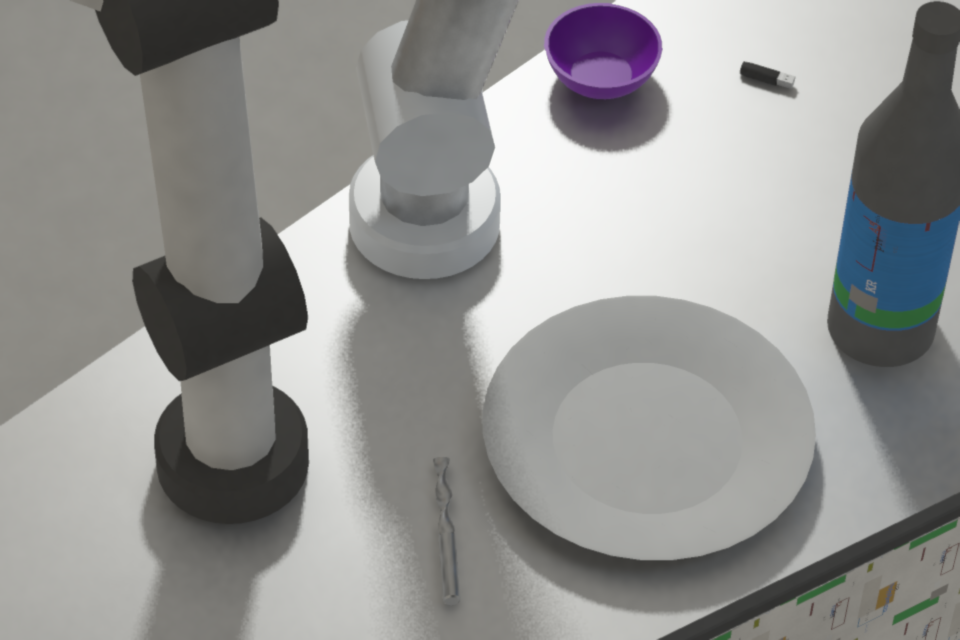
dist the bowl located at (603,49) to the plate located at (649,427)	0.36 m
the plug located at (766,75) depth	2.22 m
sensor-to-bowl located at (603,49) distance	2.24 m
the plate located at (649,427) depth estimate	2.01 m
deeper object, the spot at (871,558) vs the spot at (452,234)	the spot at (452,234)
the spot at (749,376) range from camera	2.03 m
measured depth of the spot at (899,121)	1.90 m
